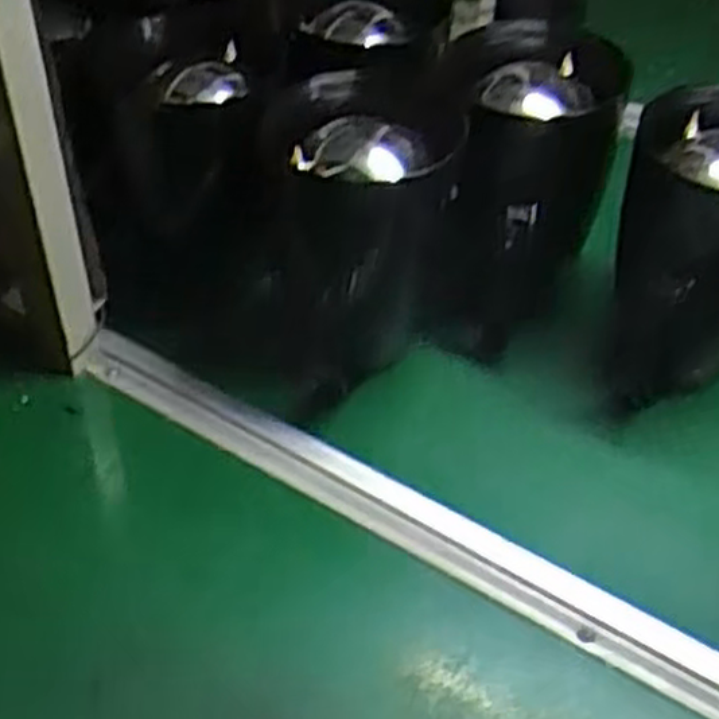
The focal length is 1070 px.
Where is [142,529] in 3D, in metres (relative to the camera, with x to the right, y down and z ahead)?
(-0.145, 0.114, 0.701)

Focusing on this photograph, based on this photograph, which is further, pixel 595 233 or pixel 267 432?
pixel 595 233

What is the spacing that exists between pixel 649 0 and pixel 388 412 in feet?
2.088

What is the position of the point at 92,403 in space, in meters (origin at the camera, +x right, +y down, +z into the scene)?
(-0.195, 0.032, 0.771)

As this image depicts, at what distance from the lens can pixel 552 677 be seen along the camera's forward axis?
0.606 metres

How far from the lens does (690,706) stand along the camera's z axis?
23.32 inches

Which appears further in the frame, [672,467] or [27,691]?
[672,467]

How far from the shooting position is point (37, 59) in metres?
0.648

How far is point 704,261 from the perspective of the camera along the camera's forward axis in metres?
0.680

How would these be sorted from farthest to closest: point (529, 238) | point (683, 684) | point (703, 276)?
point (529, 238)
point (703, 276)
point (683, 684)

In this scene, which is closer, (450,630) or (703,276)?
(450,630)

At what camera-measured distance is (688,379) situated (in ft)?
2.506

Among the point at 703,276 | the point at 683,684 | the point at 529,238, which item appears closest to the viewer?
the point at 683,684

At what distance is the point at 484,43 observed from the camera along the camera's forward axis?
2.588 feet

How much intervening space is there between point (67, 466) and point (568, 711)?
14.92 inches

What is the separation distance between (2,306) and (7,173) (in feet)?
0.350

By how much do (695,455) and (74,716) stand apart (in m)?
0.445

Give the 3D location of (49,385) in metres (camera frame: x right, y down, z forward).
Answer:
(-0.227, 0.019, 0.774)

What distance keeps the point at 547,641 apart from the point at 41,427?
389 millimetres

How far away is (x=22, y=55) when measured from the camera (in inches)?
25.29

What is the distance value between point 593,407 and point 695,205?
0.178 metres

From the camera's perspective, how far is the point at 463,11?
1.107 meters

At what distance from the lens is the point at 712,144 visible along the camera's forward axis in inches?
27.99
